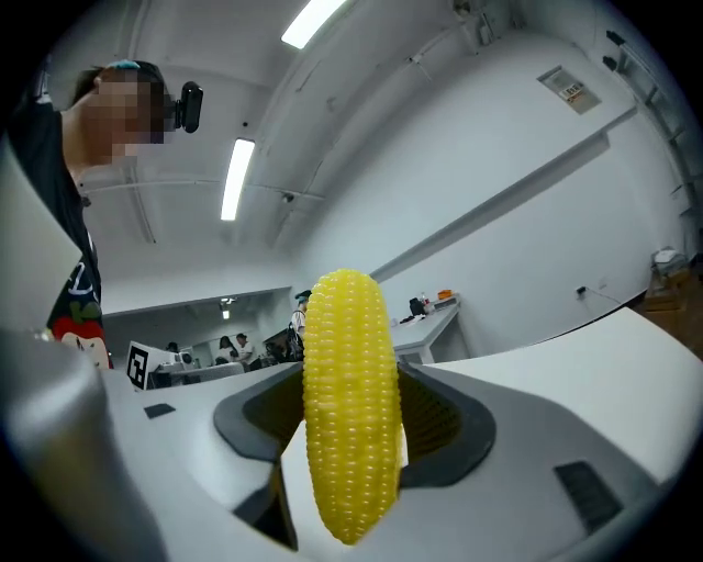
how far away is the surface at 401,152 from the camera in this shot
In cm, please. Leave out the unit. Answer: 166
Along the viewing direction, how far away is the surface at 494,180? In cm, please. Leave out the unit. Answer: 110
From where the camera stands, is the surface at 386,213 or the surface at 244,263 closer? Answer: surface at 386,213
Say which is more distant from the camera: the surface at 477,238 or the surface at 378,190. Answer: surface at 378,190
